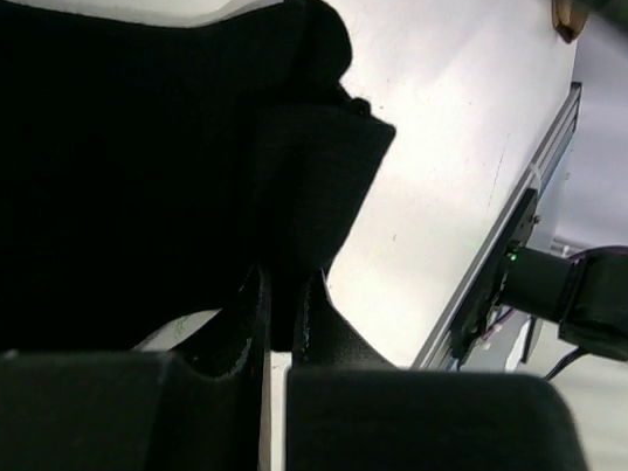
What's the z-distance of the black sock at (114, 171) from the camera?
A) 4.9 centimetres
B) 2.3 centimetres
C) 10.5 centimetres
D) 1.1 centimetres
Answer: C
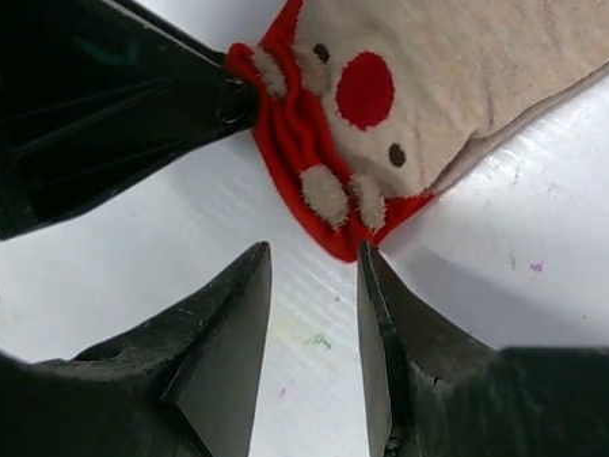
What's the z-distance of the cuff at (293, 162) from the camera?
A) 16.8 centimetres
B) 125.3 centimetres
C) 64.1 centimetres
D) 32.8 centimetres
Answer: A
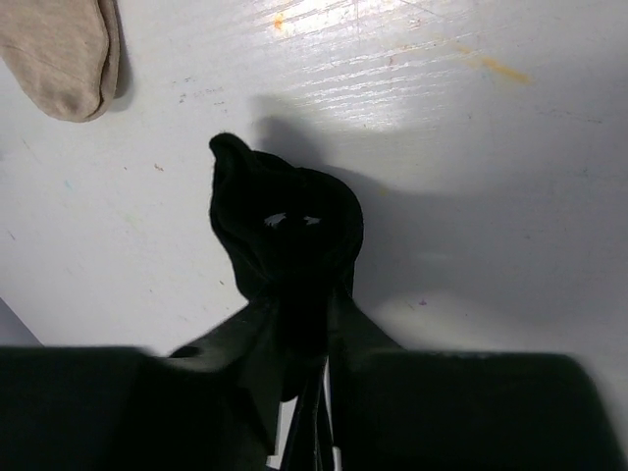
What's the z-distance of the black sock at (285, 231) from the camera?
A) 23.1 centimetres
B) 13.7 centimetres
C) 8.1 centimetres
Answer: B
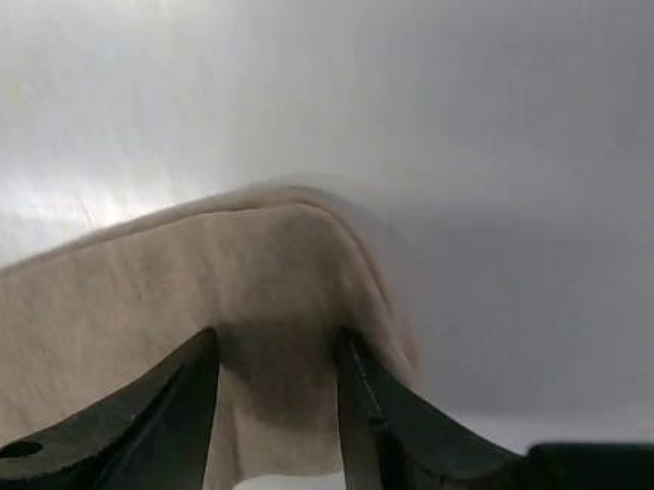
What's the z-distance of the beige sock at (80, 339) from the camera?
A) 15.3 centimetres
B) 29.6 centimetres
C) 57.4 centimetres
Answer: A
